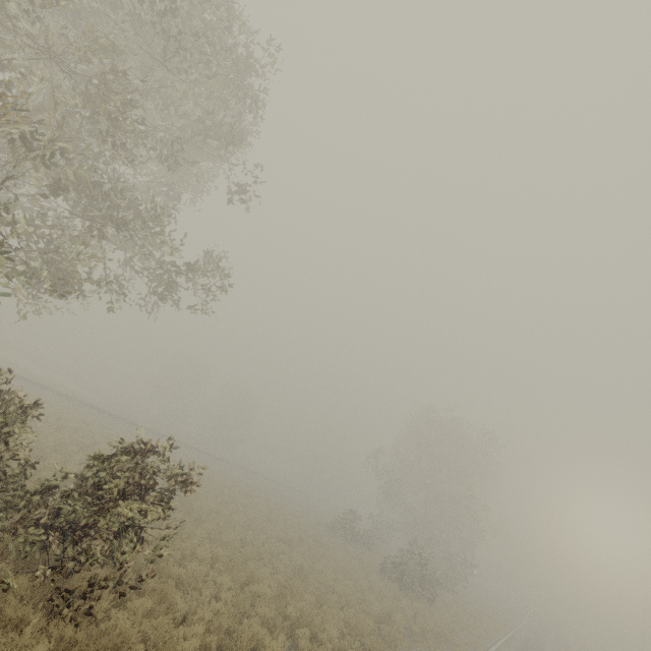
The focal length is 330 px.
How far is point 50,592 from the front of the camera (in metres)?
6.78

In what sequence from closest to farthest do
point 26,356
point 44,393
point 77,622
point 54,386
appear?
point 77,622 → point 44,393 → point 54,386 → point 26,356

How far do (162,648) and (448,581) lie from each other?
3337 cm

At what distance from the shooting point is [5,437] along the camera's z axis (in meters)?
6.88

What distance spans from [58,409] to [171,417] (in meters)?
34.3

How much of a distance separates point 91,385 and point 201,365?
86.3ft

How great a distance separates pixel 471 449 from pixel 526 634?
16.4 meters

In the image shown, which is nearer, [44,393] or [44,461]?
[44,461]

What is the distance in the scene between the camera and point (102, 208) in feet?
30.4

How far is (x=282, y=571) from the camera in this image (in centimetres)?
1398

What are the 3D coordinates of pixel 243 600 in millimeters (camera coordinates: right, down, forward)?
(-2661, 8942, 10578)

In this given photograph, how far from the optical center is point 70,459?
621 inches

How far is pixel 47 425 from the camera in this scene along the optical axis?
18719mm

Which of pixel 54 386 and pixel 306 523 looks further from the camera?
pixel 54 386

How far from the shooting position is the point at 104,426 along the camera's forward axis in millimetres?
27531

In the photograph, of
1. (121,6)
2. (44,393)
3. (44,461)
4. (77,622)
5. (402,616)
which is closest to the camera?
(77,622)

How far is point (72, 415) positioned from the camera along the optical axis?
27.1 m

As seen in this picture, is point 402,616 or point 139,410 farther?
point 139,410
